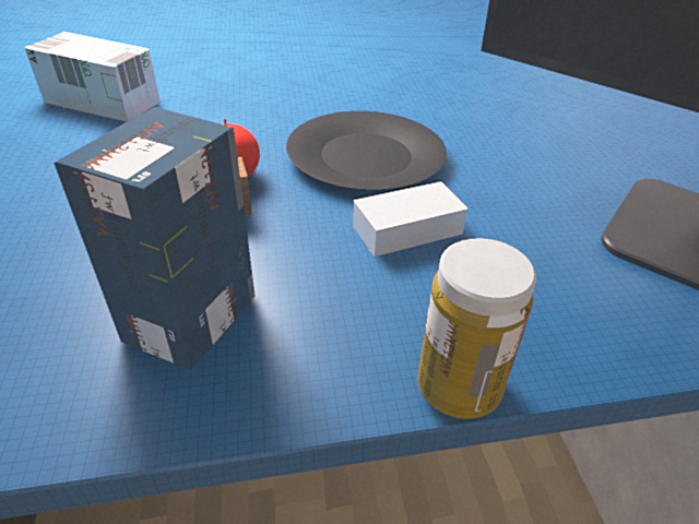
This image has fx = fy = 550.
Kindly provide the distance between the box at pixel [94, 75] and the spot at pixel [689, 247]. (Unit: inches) 27.3 inches
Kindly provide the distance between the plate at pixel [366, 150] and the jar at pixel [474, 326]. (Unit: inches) 15.4 inches
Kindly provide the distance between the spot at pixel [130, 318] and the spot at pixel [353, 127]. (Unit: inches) 15.7 inches
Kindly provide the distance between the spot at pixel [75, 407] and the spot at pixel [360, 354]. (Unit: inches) 7.9 inches
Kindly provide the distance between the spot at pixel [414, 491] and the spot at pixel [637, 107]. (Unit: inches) 38.0 inches
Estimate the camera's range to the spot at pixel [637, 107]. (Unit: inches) 31.3 inches
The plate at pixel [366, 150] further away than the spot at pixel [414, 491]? no
